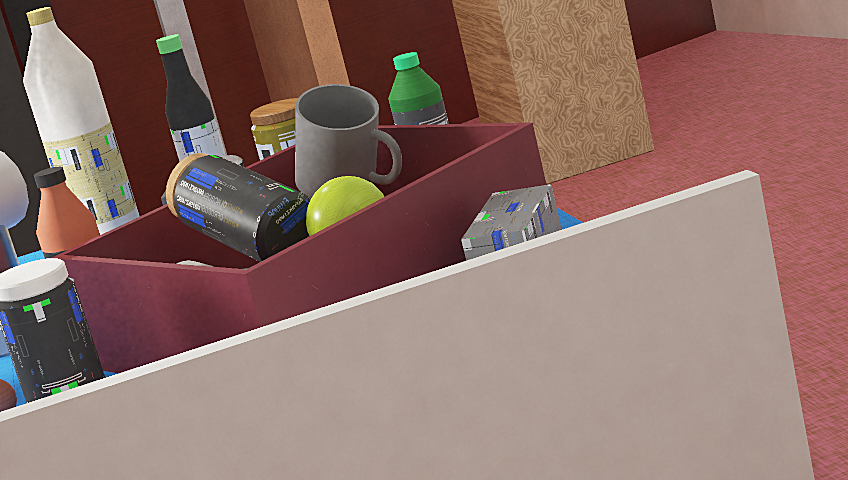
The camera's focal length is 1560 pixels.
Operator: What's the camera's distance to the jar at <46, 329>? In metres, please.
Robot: Roughly 1.37 metres from the viewpoint.
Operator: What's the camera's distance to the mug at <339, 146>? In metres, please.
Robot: Roughly 1.63 metres from the viewpoint.
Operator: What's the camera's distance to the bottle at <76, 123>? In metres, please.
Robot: Roughly 1.93 metres from the viewpoint.
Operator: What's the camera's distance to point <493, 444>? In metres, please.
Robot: Roughly 1.20 metres from the viewpoint.
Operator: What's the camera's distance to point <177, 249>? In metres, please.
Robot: Roughly 1.64 metres from the viewpoint.
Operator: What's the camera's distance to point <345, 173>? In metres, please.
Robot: Roughly 1.65 metres from the viewpoint.
